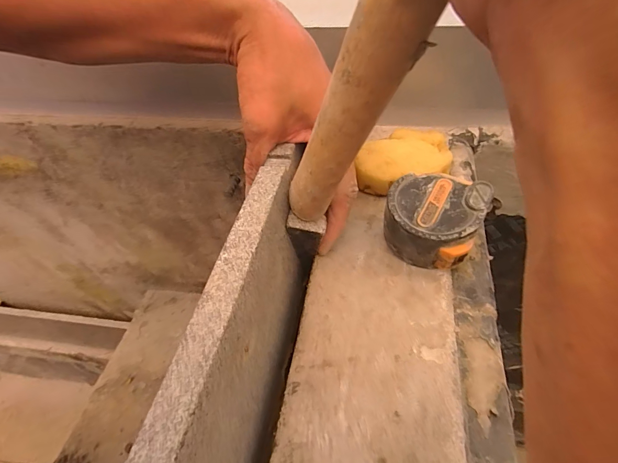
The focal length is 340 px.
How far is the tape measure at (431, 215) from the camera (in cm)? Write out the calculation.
Edge pixels: (384, 210), (489, 210)
Real size ≈ 7.8 cm
Size in pixels = 489 - 384 = 105 px
Distance = focal length × real size / size in pixels = 340 × 7.8 / 105 = 25.3 cm
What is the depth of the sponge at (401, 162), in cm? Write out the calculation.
Edge pixels: (355, 176), (448, 141)
Real size ≈ 9.0 cm
Size in pixels = √((448 - 355)² + (176 - 141)²) = 99 px
Distance = focal length × real size / size in pixels = 340 × 9.0 / 99 = 30.9 cm
